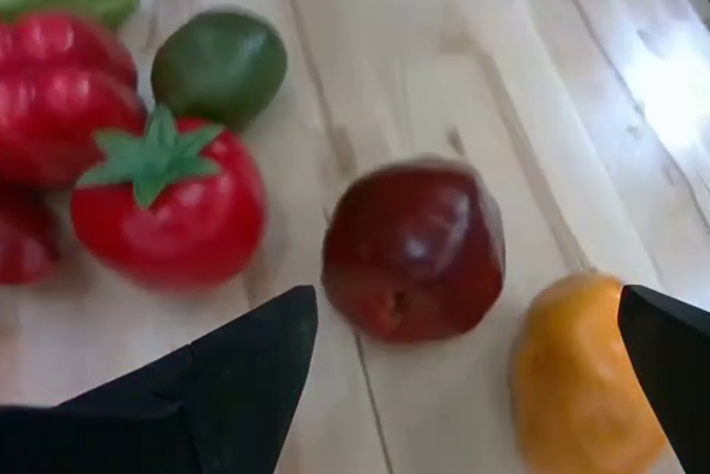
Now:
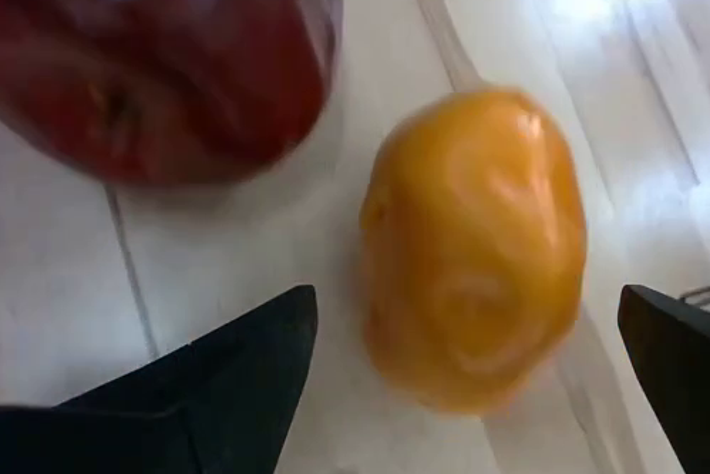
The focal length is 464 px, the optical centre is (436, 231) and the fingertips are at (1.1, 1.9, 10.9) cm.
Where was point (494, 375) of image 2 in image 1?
[617, 473]
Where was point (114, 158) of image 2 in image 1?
[388, 329]
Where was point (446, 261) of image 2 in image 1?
[583, 392]
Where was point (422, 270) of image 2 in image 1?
[569, 397]
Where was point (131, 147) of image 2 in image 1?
[401, 324]
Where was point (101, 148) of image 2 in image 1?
[383, 323]
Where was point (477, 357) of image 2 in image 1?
[606, 459]
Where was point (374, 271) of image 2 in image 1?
[531, 396]
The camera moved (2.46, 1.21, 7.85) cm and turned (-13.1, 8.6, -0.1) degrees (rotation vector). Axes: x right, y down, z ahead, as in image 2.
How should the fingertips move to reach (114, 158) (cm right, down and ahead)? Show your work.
Match in image 1: (388, 329)
Lens distortion: small
Without the rotation = (388, 329) rotated by (13.1, -8.6, 0.1) degrees = (317, 222)
Disparity in x = 317 - 114 = 203 px
Pixels from centre = 317 - 436 = -119 px
Depth = (focal length * move right - pixels from centre * move ahead) / disparity = (464 * 2.46 - (-119) * 7.85) / 203 = (1141.44 - (-934.15)) / 203 = 2075.59 / 203 = 10.2 cm
Right of the camera = (x - centre x) * depth / focal length = (114 - 436) * 10.2 / 464 = -7.1 cm
Down from the camera = (y - centre y) * depth / focal length = (158 - 231) * 10.2 / 464 = -1.6 cm
From the fingertips = (right, down, depth) - fingertips = (-7.1, -1.6, 10.2) - (1.1, 1.9, 10.9) = (-8.2, -3.5, -0.7) cm
Between the fingers? no
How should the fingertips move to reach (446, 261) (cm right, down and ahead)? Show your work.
Match in image 1: (583, 392)
Lens distortion: small
Without the rotation = (583, 392) rotated by (13.1, -8.6, 0.1) degrees = (504, 277)
Disparity in x = 504 - 446 = 58 px
Pixels from centre = 504 - 436 = 68 px
Depth = (focal length * move right - pixels from centre * move ahead) / disparity = (464 * 2.46 - 68 * 7.85) / 58 = (1141.44 - 533.8) / 58 = 607.64 / 58 = 10.5 cm
Right of the camera = (x - centre x) * depth / focal length = (446 - 436) * 10.5 / 464 = 0.2 cm
Down from the camera = (y - centre y) * depth / focal length = (261 - 231) * 10.5 / 464 = 0.7 cm
From the fingertips = (right, down, depth) - fingertips = (0.2, 0.7, 10.5) - (1.1, 1.9, 10.9) = (-0.9, -1.2, -0.4) cm
Between the fingers? maybe
